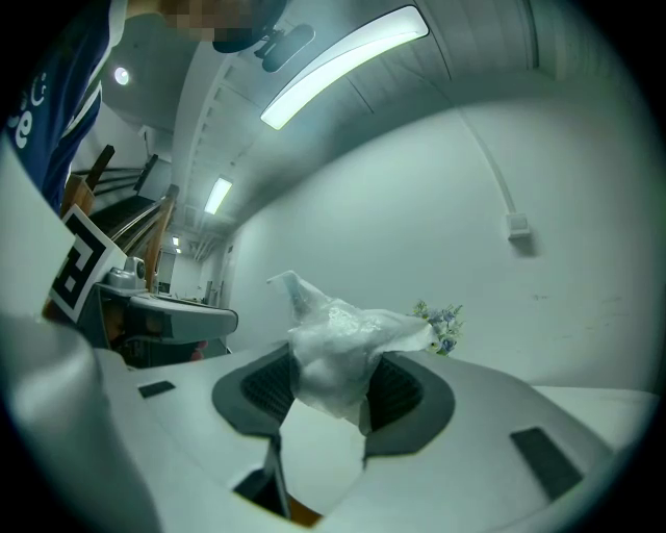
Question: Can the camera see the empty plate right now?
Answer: no

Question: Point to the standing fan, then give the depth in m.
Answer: I can't find the standing fan in this picture.

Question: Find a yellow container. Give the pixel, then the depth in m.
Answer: No yellow container in view, so I can't say.

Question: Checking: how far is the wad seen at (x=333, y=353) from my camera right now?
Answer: Depth: 0.08 metres.

